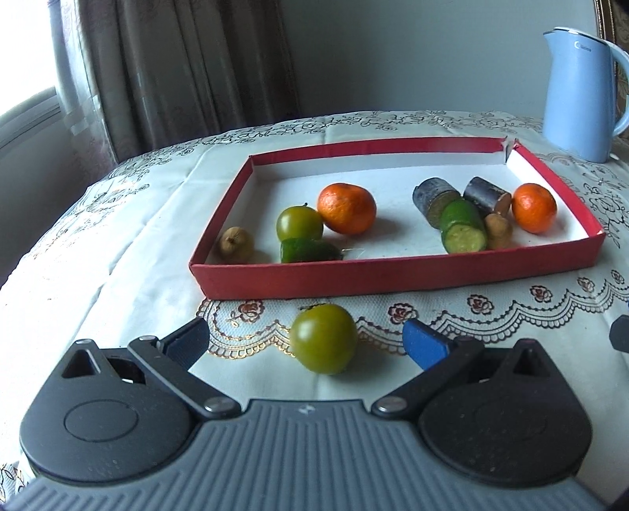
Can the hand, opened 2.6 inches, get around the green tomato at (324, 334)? Yes.
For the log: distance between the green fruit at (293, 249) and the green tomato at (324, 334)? 2.5 inches.
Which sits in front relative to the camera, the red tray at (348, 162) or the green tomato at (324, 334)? The green tomato.
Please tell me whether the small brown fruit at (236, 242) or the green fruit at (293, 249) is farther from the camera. The small brown fruit.
